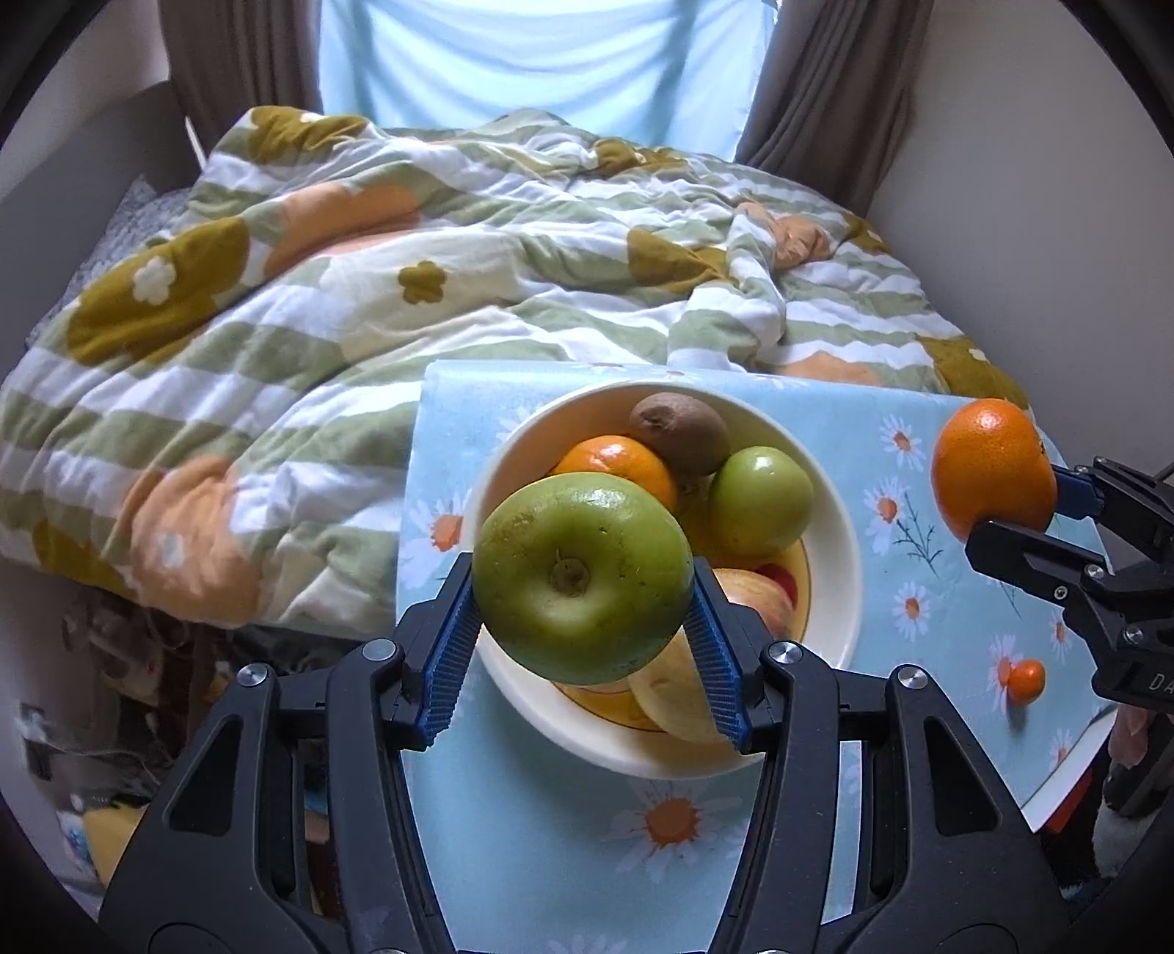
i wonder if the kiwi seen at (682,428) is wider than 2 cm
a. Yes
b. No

a

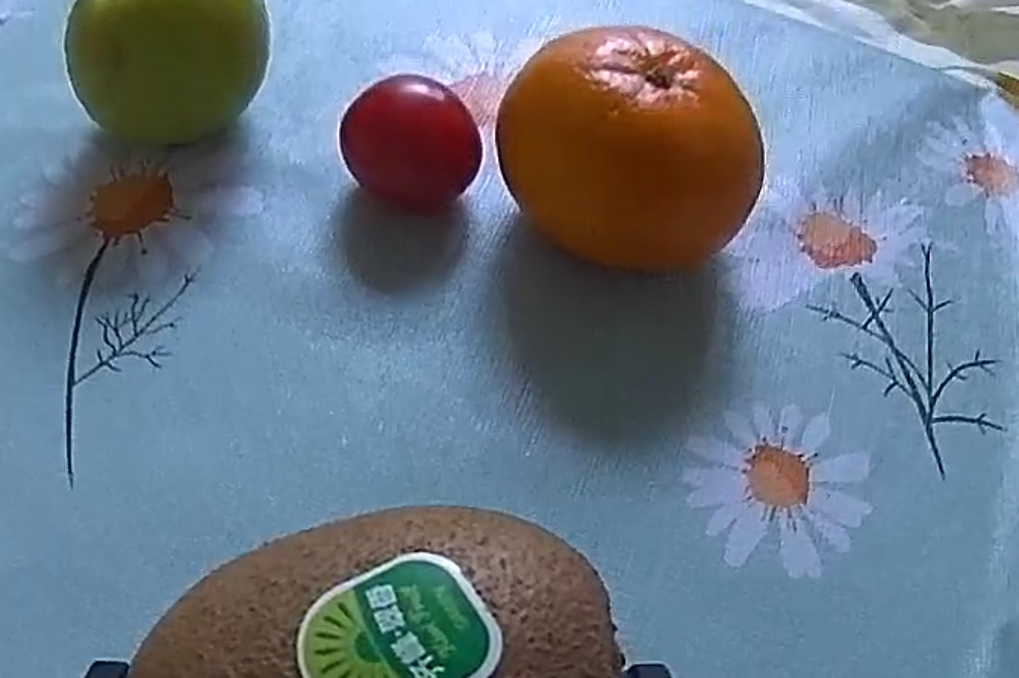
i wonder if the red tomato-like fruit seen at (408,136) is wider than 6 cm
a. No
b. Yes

a

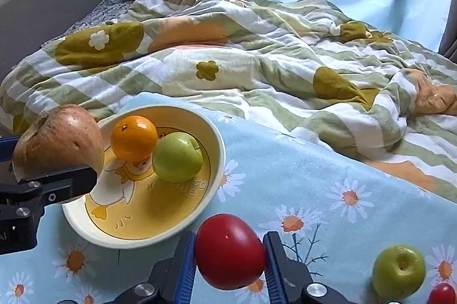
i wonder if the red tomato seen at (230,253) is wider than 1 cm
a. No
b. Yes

b

